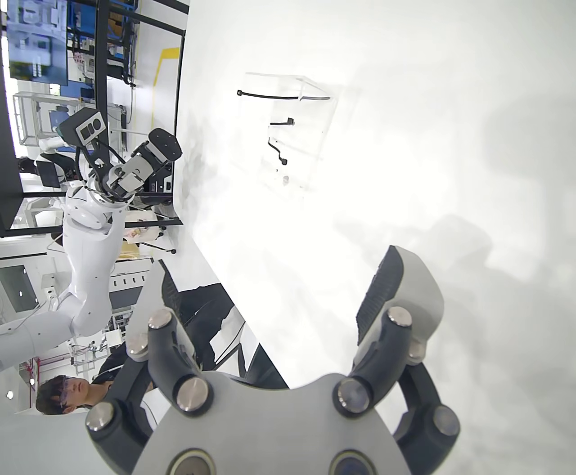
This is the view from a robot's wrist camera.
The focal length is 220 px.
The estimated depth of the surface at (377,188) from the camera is seventeen centimetres.
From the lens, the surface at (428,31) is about thirteen centimetres away.
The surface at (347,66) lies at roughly eighteen centimetres from the camera.
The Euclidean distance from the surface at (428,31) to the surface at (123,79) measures four hundred seventeen centimetres.
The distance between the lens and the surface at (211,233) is forty-three centimetres.
